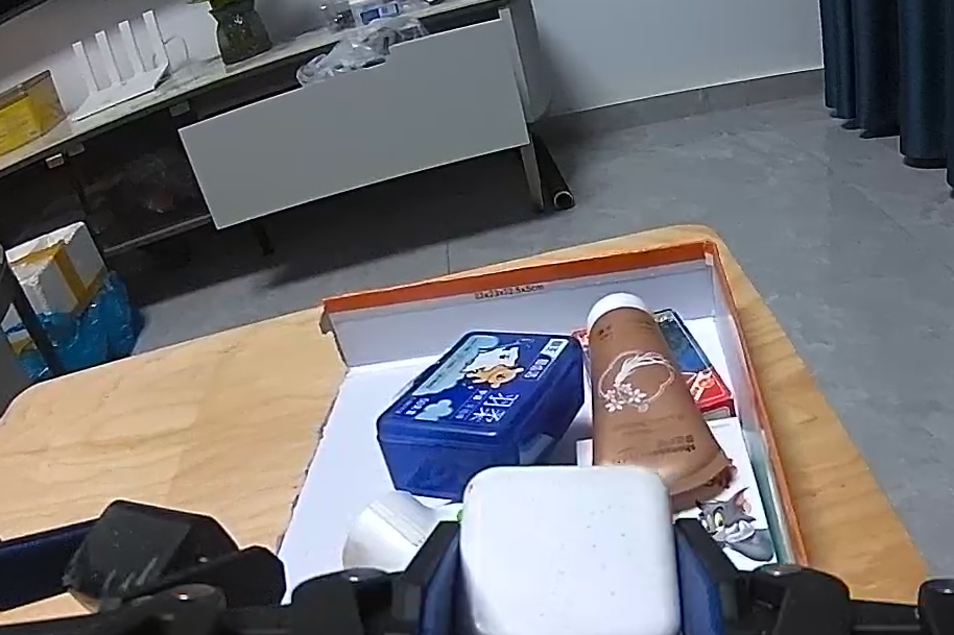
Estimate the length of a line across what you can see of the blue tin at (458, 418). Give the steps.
Physical size ≈ 9.7 cm
Edges: (382, 453), (584, 362)
Size in the image = √((584 - 382)² + (453 - 362)²) = 222 px
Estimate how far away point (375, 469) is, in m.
0.376
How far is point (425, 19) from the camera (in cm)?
125.6
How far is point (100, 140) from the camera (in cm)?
130.0
